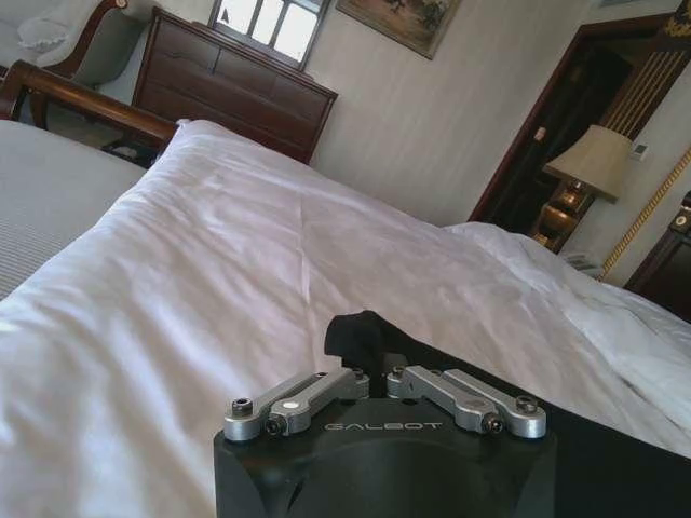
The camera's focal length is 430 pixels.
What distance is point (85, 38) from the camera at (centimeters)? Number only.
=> 219.1
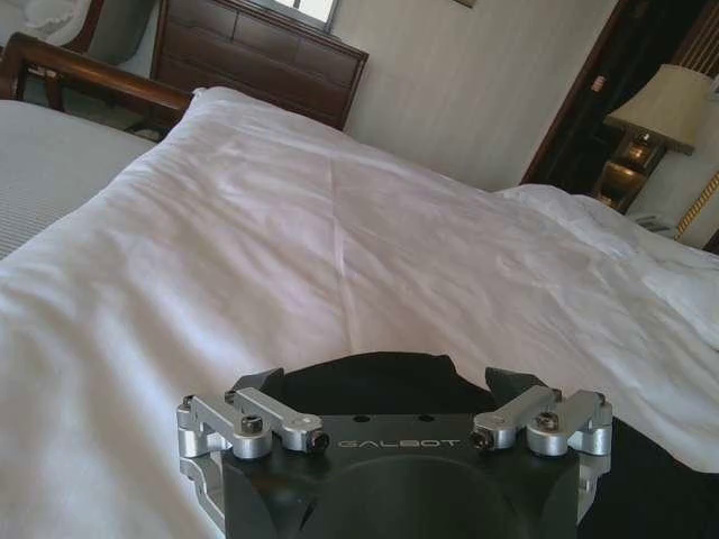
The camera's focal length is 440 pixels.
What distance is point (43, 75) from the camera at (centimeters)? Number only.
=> 120.3
